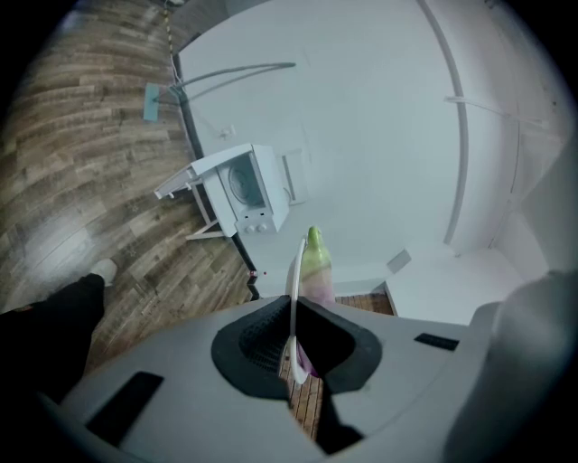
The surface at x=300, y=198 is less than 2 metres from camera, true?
Yes.
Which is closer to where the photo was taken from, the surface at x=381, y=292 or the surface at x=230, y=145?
The surface at x=230, y=145.
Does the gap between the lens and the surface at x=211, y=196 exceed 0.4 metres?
Yes.
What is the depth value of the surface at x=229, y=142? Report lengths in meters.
0.821 metres.
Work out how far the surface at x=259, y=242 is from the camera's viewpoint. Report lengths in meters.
1.231 metres.
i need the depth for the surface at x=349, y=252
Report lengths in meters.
1.116 metres.
